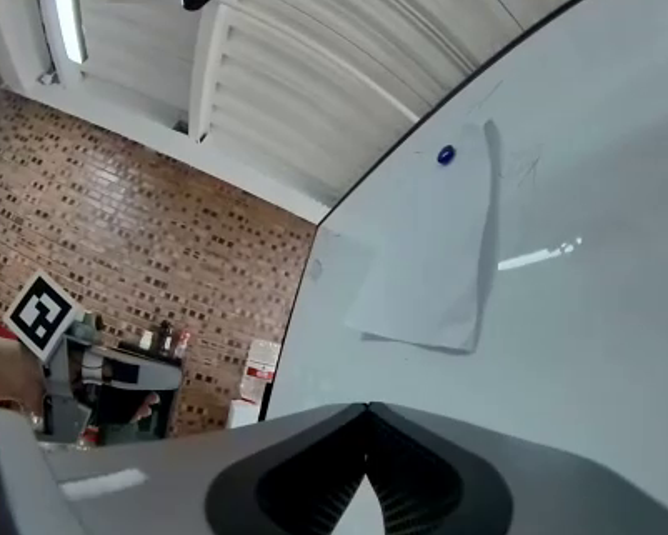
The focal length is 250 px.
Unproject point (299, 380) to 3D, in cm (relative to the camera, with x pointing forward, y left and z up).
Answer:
(52.7, 8.1, -24.8)

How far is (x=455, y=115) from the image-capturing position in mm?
333

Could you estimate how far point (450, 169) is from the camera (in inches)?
11.92

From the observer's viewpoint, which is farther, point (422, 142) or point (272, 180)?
point (272, 180)

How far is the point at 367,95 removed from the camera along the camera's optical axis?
4.702 feet

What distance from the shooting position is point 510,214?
19.4 centimetres

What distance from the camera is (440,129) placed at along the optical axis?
36.2 cm

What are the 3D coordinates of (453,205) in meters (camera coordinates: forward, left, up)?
(0.273, -0.140, 0.075)

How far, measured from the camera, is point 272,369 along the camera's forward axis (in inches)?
60.59

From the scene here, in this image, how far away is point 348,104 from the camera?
152.3 centimetres

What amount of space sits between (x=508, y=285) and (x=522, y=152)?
142mm

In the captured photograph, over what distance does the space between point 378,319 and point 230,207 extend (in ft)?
6.257

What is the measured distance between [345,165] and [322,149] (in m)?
0.240

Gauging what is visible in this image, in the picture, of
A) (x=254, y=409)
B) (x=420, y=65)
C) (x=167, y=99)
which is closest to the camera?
(x=420, y=65)

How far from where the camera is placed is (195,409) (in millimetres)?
1513

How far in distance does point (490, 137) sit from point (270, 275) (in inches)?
74.10

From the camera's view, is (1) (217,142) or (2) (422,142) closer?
(2) (422,142)

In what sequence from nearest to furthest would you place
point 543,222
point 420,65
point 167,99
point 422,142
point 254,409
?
point 543,222
point 422,142
point 420,65
point 254,409
point 167,99

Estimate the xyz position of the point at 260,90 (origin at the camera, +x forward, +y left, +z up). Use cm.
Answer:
(157.3, 53.7, 123.2)

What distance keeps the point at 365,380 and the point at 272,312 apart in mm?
1726

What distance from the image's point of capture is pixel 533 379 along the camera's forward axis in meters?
0.127

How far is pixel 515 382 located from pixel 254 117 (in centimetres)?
221.1
